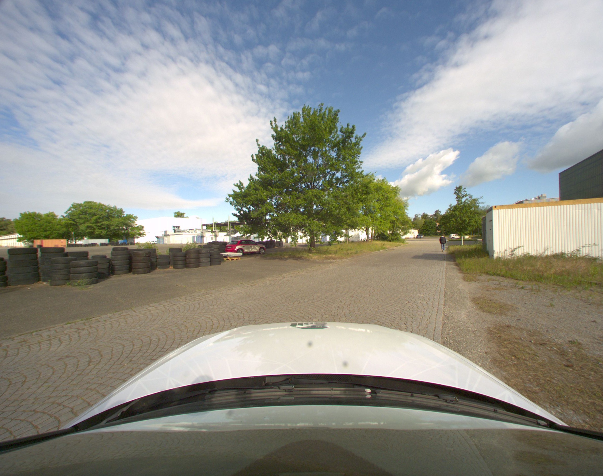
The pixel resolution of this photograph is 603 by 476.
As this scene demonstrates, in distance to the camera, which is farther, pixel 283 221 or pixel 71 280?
pixel 283 221

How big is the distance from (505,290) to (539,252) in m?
6.51

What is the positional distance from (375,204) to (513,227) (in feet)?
67.6

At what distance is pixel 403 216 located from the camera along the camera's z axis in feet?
126

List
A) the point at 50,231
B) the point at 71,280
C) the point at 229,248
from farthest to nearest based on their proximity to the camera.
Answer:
the point at 50,231
the point at 229,248
the point at 71,280

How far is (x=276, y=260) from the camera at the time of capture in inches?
615

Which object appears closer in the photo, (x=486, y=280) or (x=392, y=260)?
(x=486, y=280)

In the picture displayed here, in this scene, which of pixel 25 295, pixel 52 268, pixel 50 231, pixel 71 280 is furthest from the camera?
pixel 50 231

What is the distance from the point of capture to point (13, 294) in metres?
6.39

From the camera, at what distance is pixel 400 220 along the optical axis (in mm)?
40281

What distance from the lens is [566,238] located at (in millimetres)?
9543

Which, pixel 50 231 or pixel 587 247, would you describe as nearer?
pixel 587 247

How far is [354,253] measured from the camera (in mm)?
18310

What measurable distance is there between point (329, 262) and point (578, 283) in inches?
402

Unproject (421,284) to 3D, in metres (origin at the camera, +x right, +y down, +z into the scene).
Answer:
(3.56, 1.44, 6.91)

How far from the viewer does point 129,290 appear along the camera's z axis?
22.0 feet

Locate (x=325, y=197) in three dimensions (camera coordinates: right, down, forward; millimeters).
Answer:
(1247, -2499, 14458)

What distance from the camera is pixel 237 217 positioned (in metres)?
17.7

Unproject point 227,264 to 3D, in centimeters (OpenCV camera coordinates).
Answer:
(-476, 165, 1367)

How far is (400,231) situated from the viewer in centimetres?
3772

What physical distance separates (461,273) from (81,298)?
12.3m

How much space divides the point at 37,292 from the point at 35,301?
1448 millimetres

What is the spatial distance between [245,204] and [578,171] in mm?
43543
